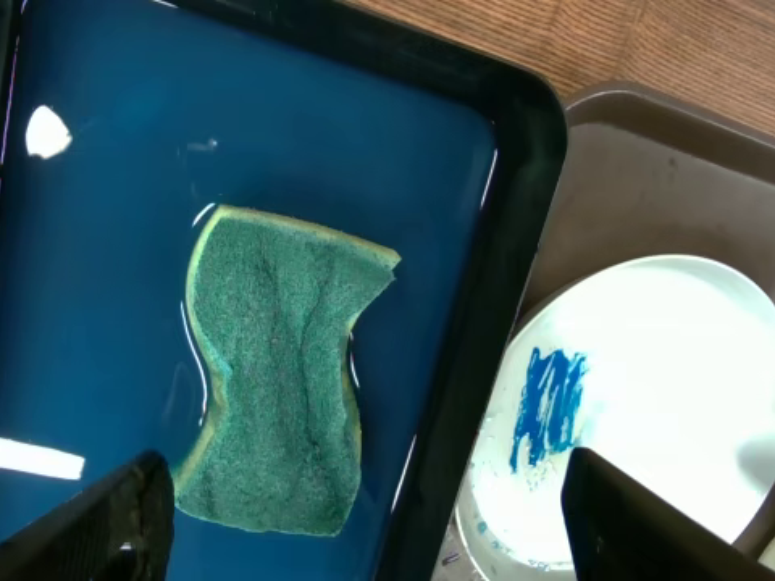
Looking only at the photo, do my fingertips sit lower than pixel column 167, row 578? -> No
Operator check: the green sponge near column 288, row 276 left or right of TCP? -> Left
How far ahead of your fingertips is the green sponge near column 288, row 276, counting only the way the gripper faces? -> 8.9 cm
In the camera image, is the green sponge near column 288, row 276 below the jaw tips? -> No
